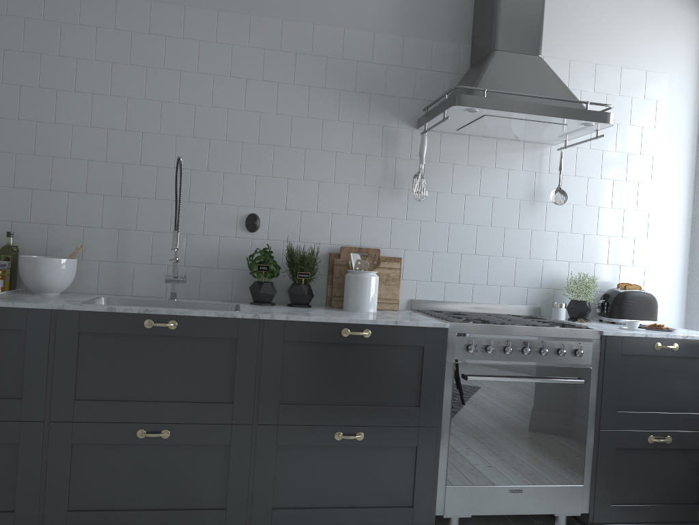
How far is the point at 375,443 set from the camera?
2704mm

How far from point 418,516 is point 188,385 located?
1.20m

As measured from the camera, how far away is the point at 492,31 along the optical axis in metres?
3.12

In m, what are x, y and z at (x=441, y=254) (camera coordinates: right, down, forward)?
(0.51, -0.04, 3.39)

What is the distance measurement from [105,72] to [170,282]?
3.64 ft

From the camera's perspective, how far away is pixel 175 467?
8.38ft

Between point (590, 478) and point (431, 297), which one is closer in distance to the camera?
point (590, 478)

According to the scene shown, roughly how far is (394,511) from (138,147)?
2.16 meters

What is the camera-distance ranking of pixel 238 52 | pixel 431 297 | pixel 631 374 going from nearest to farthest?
1. pixel 631 374
2. pixel 238 52
3. pixel 431 297

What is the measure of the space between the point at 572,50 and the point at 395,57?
1.07 meters

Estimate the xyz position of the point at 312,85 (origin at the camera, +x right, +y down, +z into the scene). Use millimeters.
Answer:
(-199, -948, 3239)

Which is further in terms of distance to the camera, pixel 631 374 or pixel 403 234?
pixel 403 234

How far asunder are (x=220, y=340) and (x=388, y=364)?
749 millimetres

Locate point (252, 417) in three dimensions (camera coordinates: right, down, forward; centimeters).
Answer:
(-42, 66, 260)

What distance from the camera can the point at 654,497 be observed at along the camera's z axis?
2.99 meters

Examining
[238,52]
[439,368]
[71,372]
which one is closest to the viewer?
[71,372]

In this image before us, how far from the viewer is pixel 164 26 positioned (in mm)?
3090

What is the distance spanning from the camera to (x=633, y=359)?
9.68 ft

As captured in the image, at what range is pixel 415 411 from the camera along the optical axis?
2.74 meters

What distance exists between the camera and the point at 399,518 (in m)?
2.73

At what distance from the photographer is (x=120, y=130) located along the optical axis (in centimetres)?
306

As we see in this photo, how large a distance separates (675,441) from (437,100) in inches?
81.4
